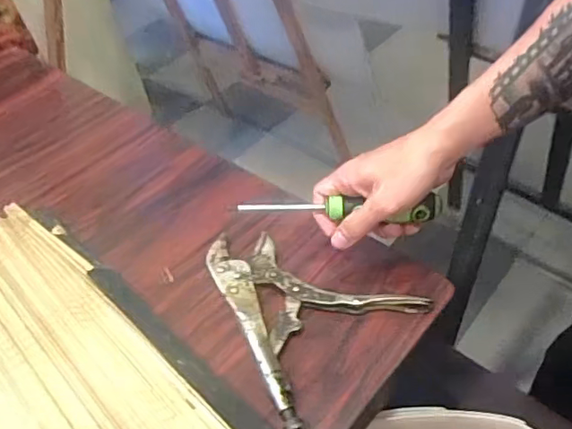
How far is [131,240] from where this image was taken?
0.595 meters

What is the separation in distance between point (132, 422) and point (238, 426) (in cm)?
9.3

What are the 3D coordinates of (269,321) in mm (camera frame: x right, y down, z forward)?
(-14, 95, 473)

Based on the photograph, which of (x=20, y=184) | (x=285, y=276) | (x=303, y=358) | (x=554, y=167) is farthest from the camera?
(x=554, y=167)

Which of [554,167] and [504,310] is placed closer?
[554,167]

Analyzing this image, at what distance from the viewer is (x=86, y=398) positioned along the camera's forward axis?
459 millimetres

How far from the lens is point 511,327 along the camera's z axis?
1289 millimetres

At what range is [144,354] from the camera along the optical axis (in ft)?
1.557

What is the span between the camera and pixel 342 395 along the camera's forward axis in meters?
0.429

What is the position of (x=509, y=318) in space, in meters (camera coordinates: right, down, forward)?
(0.574, 0.266, 1.302)

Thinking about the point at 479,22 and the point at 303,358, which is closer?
the point at 303,358

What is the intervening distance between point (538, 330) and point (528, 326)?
1.02 inches

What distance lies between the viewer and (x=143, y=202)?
2.097 ft

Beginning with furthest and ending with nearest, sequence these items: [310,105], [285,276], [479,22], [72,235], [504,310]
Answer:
[310,105], [504,310], [479,22], [72,235], [285,276]

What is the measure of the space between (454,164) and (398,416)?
0.230 meters

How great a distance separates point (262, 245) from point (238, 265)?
0.032 meters

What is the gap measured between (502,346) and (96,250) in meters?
1.046

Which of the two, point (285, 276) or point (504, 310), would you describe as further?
point (504, 310)

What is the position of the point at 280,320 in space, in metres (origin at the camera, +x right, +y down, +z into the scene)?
(-0.004, 0.094, 0.471)

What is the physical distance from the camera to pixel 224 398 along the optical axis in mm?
415

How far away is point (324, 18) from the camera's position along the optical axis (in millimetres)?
1158

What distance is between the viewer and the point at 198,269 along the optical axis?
551mm

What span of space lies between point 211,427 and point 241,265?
0.160 meters
